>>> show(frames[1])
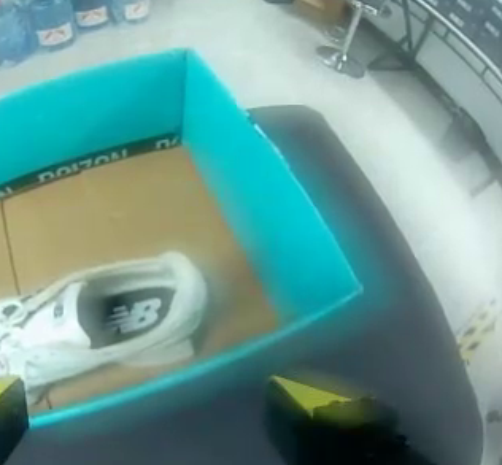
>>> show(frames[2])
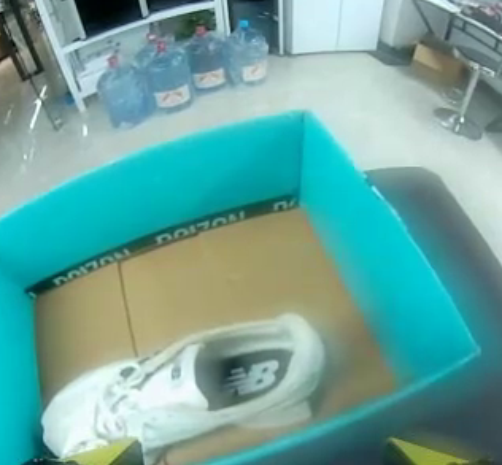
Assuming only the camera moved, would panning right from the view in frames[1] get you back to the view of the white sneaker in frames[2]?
no
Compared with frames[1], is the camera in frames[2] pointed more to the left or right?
left
